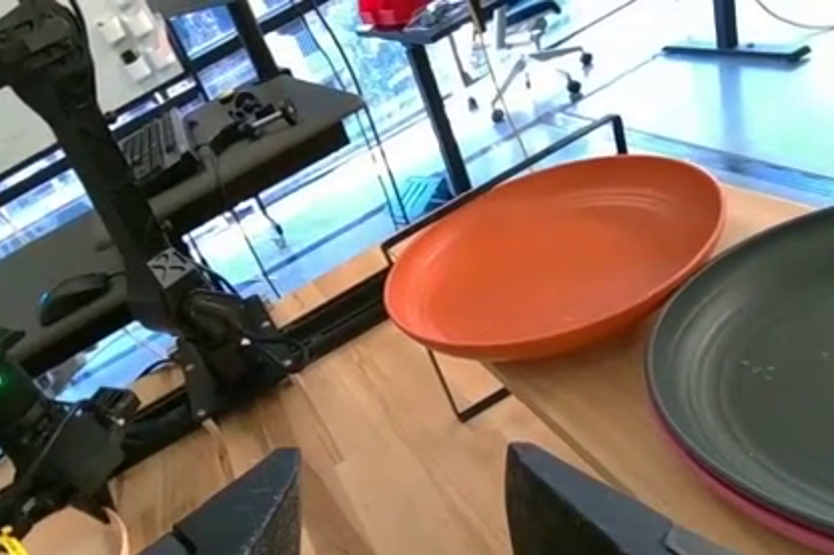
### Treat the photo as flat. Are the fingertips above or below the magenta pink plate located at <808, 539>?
Above

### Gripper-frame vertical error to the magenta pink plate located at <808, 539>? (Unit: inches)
3.0 in down

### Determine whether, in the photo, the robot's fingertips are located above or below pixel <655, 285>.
Below

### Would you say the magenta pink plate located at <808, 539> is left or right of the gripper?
Right

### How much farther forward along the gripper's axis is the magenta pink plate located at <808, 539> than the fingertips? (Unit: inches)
~3.3 in

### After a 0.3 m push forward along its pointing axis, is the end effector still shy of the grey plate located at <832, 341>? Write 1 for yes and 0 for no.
0

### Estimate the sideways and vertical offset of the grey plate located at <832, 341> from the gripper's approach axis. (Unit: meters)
0.198 m to the right, then 0.033 m down

